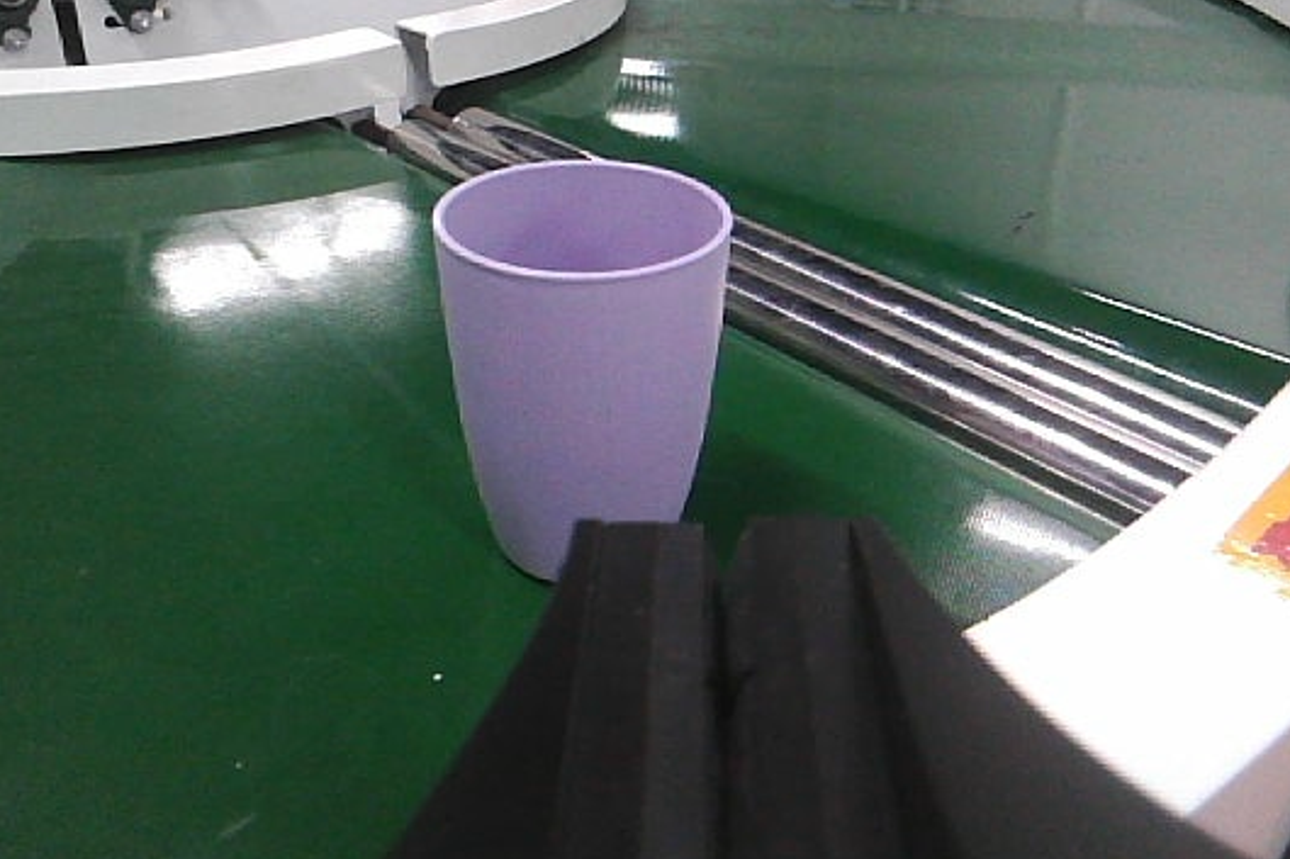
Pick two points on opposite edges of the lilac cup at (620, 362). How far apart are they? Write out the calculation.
Real span ≈ 6.7 cm
Edge pixels: (453, 383), (717, 350)
Span in the image = √((717 − 453)² + (383 − 350)²) = 266 px
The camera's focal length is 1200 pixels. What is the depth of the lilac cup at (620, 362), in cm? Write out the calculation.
Depth = focal length × real span ÷ span in the image = 1200 × 6.7 ÷ 266 = 30.2 cm
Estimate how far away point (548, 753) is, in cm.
8.3
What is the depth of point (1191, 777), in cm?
22.9
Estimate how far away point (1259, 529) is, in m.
0.298
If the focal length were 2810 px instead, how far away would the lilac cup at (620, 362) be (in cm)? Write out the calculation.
Depth = focal length × real span ÷ span in the image = 2810 × 6.7 ÷ 266 = 70.8 cm
